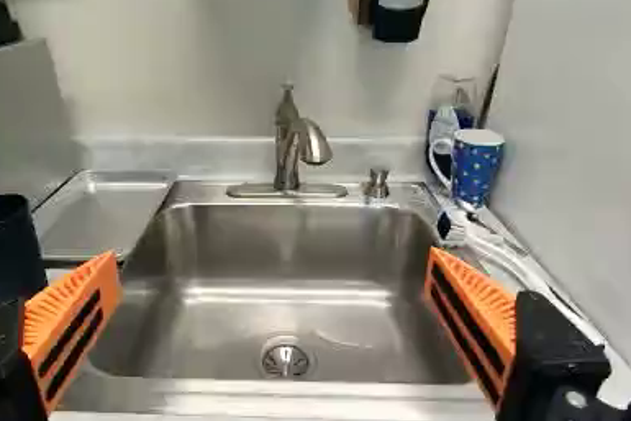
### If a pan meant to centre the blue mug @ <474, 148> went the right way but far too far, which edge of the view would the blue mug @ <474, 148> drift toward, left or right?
Left

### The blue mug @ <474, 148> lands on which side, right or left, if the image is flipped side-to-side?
Left

